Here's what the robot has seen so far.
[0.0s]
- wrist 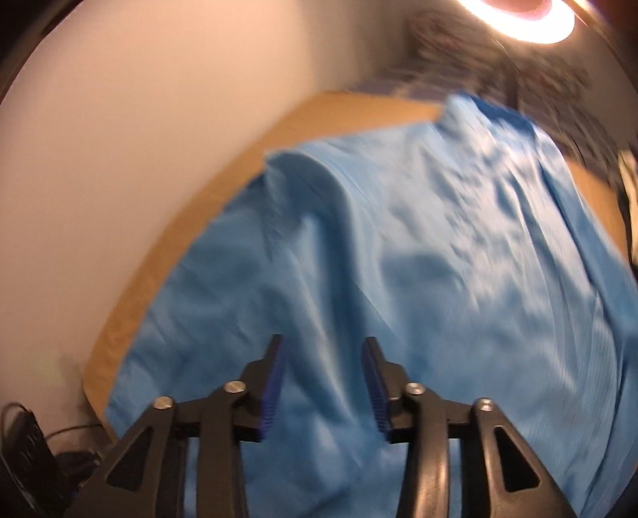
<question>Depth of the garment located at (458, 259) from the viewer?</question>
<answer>0.177m.</answer>
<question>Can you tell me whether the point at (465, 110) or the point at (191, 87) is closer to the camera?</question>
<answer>The point at (191, 87).</answer>
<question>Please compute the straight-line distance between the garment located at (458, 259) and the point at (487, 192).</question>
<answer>0.107m.</answer>
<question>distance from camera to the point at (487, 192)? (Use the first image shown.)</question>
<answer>0.211m.</answer>
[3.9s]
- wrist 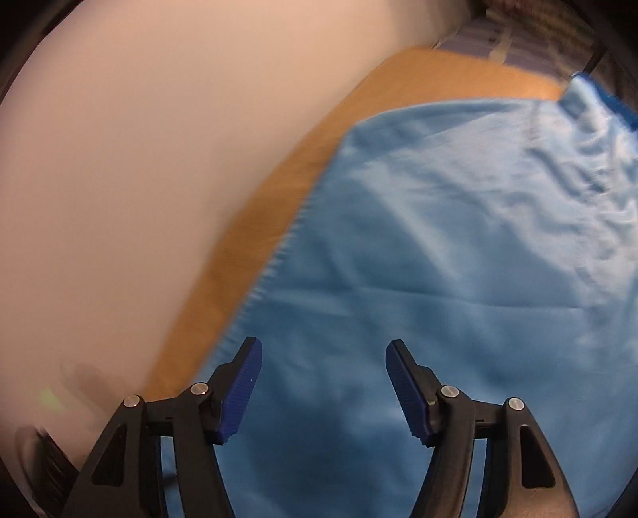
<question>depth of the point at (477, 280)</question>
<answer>0.127m.</answer>
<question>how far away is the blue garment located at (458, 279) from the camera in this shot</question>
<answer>0.135m.</answer>
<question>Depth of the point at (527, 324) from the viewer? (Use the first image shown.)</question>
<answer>0.141m.</answer>
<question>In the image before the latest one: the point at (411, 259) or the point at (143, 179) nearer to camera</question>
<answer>The point at (411, 259).</answer>
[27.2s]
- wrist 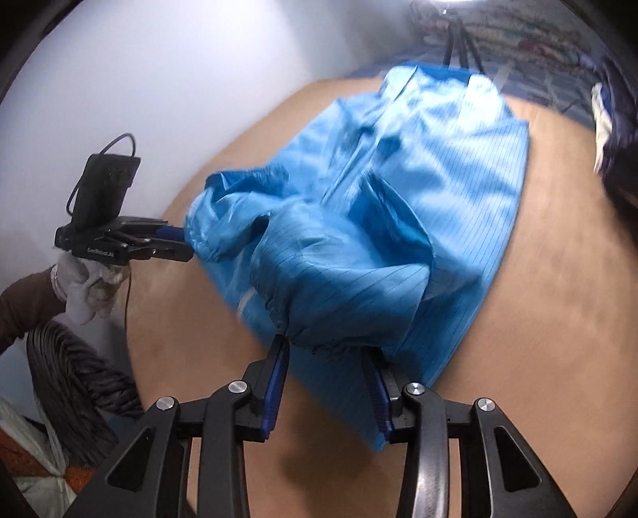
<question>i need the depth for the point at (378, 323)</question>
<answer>0.092m.</answer>
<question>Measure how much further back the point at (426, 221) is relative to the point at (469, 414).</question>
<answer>0.135m.</answer>
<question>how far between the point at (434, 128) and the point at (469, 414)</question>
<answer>0.316m.</answer>
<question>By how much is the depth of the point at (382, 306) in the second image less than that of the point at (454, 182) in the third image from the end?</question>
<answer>0.063m.</answer>
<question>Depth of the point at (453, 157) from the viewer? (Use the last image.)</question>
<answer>0.223m.</answer>
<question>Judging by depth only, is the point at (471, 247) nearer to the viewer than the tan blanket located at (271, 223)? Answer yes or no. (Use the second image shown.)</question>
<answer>Yes.</answer>
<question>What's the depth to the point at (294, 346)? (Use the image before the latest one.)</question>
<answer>0.167m.</answer>
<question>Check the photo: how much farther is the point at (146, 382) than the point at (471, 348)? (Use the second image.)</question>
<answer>0.109m.</answer>
